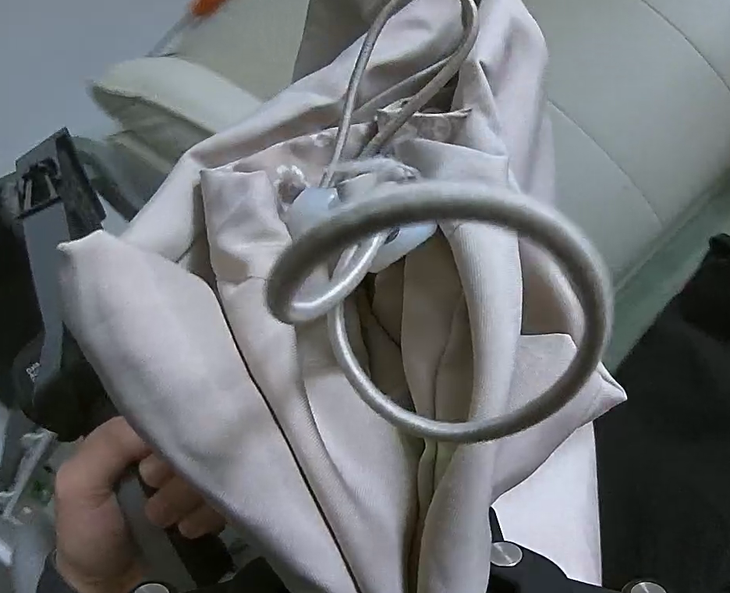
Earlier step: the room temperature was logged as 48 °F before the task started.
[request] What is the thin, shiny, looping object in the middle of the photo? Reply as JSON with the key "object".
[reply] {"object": "cord"}
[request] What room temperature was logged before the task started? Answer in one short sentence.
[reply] The room temperature was logged as 48 °F.
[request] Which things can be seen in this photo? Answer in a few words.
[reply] Beige fabric, looped cord, hand, pale cushioned surface, dark device parts
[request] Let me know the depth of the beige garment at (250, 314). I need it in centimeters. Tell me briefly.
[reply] Estimated at 8.0 cm.
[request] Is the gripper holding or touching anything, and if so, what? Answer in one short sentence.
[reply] It appears to be holding or touching a bunched piece of beige fabric.
